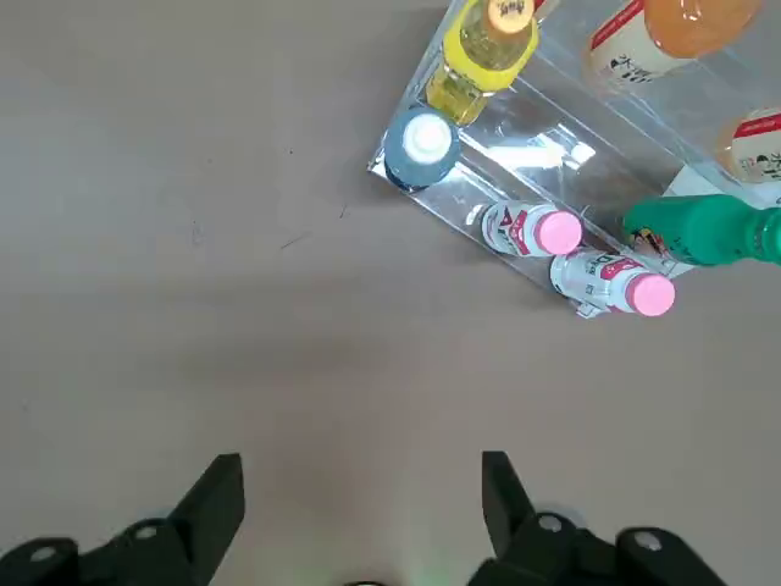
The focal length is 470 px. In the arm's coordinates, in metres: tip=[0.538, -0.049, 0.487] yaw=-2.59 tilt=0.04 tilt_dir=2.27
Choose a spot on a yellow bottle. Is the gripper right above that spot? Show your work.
Yellow bottle: pixel (492, 39)
Going straight down, the gripper lands at: (384, 278)
Offset right in the image ≈ 0.075 m
Offset up in the image ≈ 0.194 m
Image right, in the arm's axes = (cos(yaw), sin(yaw)) = (cos(-2.59), sin(-2.59)) = (-0.852, -0.524)
Image up, in the arm's axes = (-sin(yaw), cos(yaw)) = (0.524, -0.852)
Move = offset right × image right + offset up × image up = 0.075 × (-0.852, -0.524) + 0.194 × (0.524, -0.852) = (0.038, -0.205) m
New position = tip + move = (0.538, -0.049) + (0.038, -0.205) = (0.576, -0.254) m
Distance to move = √(0.038² + (-0.205)²) = 0.208 m
Lined up (within 0.02 m)? 0.208 ≥ 0.02, so no
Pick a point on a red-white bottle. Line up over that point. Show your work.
Red-white bottle: pixel (601, 280)
Going straight down, the gripper lands at: (384, 278)
Offset right in the image ≈ 0.227 m
Offset up in the image ≈ 0.014 m
Image right, in the arm's axes = (cos(yaw), sin(yaw)) = (cos(-2.59), sin(-2.59)) = (-0.852, -0.524)
Image up, in the arm's axes = (-sin(yaw), cos(yaw)) = (0.524, -0.852)
Move = offset right × image right + offset up × image up = 0.227 × (-0.852, -0.524) + 0.014 × (0.524, -0.852) = (-0.186, -0.131) m
New position = tip + move = (0.538, -0.049) + (-0.186, -0.131) = (0.352, -0.180) m
Distance to move = √((-0.186)² + (-0.131)²) = 0.228 m
Lined up to begin with (within 0.02 m)? 0.228 ≥ 0.02, so no
